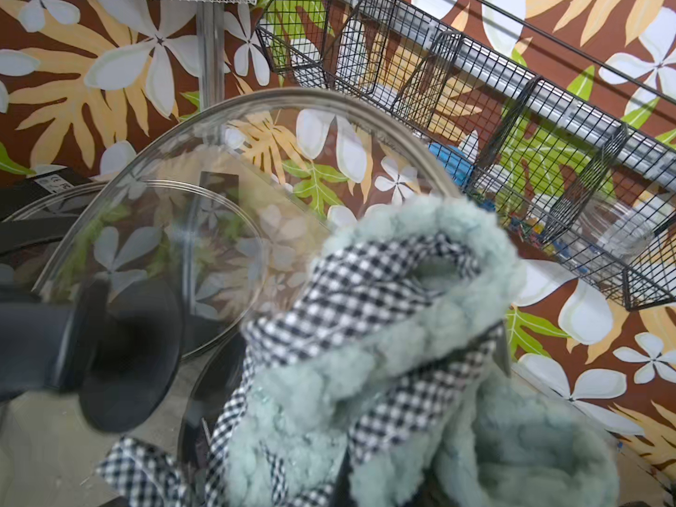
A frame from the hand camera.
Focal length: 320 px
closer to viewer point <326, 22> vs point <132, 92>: point <326, 22>
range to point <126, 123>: 696 mm
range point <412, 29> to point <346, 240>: 485 mm
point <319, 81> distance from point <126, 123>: 401 mm
